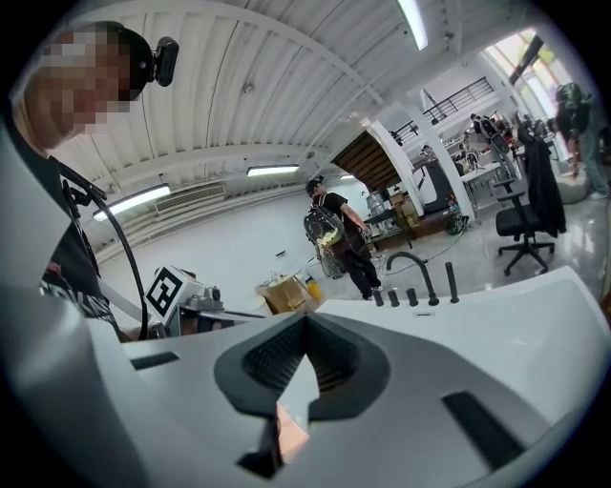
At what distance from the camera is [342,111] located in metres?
1.713

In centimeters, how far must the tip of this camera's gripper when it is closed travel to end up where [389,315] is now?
73.9

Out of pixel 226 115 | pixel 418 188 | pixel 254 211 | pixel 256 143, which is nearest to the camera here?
pixel 226 115

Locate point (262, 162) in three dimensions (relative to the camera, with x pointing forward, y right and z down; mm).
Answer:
(2360, -793, -1405)

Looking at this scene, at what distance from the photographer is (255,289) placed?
2731mm

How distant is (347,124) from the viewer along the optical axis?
227.8cm

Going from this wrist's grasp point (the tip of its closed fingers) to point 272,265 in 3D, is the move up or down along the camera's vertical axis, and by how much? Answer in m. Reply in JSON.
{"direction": "down", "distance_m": 0.483}

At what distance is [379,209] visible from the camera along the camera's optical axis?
3.319m

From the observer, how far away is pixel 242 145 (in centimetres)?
171.6

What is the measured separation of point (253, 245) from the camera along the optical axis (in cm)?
296.1

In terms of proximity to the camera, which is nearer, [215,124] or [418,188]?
[215,124]

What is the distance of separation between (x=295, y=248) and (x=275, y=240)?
0.528 meters

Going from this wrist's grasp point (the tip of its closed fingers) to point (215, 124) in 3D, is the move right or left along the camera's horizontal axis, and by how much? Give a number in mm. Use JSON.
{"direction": "left", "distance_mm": 976}

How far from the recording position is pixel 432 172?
197.9cm

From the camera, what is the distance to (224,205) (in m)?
2.425

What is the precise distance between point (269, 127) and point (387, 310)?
7.650ft

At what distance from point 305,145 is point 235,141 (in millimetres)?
1392

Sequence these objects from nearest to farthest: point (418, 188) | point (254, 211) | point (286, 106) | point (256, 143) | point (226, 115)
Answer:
1. point (226, 115)
2. point (286, 106)
3. point (256, 143)
4. point (418, 188)
5. point (254, 211)

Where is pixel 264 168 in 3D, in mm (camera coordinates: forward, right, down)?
(2076, -644, -1130)

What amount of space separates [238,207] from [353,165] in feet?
9.846

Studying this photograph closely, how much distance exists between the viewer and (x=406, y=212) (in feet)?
7.985

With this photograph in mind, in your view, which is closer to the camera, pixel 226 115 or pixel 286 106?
pixel 226 115

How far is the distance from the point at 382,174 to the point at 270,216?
3.204 metres

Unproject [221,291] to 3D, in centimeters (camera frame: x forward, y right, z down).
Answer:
(238.1, -155.5, 93.2)

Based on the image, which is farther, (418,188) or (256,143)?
(418,188)

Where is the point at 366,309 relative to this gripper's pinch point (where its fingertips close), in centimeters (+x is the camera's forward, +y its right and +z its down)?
(62.8, 34.1, 33.1)

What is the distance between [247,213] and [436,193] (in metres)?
3.820
